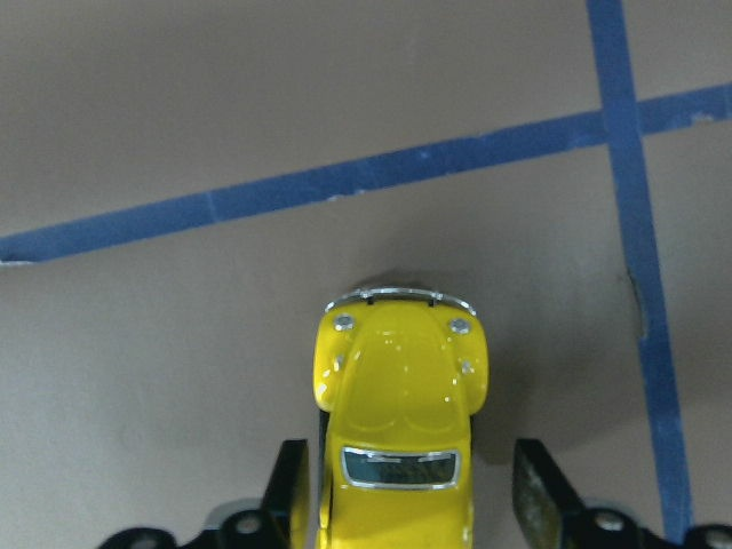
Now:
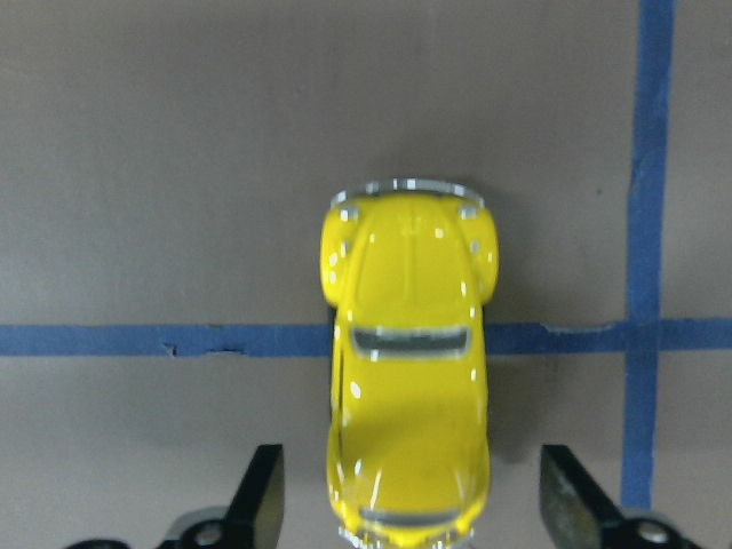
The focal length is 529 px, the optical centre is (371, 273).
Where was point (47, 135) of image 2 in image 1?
out of view
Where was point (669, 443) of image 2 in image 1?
out of view
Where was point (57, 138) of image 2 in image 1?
out of view
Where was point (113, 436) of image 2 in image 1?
out of view
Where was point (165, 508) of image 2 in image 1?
out of view
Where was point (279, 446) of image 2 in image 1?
on the gripper
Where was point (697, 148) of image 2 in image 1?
out of view
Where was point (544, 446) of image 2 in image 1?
on the gripper
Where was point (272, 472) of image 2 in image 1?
on the gripper
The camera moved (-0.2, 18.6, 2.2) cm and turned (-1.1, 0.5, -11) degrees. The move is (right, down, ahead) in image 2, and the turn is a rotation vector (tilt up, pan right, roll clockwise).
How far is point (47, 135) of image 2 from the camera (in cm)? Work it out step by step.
Match in image 1: out of view, so can't triangulate
Depth by eye ≈ 16.3 cm
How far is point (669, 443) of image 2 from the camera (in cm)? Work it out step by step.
Match in image 1: out of view, so can't triangulate
Depth by eye ≈ 17.2 cm
